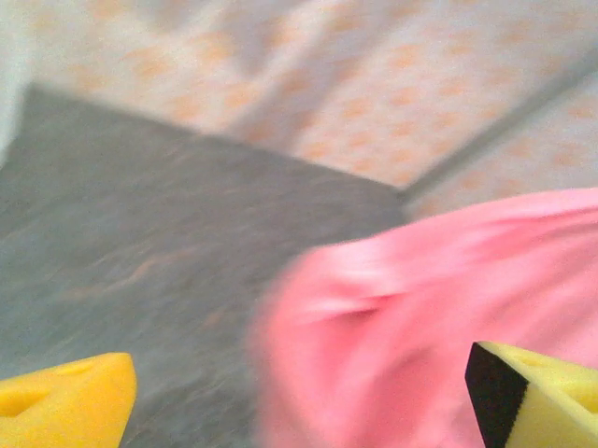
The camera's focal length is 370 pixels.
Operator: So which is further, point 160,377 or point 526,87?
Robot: Point 526,87
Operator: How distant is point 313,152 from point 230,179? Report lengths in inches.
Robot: 8.6 in
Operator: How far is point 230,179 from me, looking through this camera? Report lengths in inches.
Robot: 25.1 in
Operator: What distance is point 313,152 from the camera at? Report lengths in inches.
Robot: 30.6 in
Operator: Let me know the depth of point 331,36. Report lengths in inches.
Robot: 21.6 in
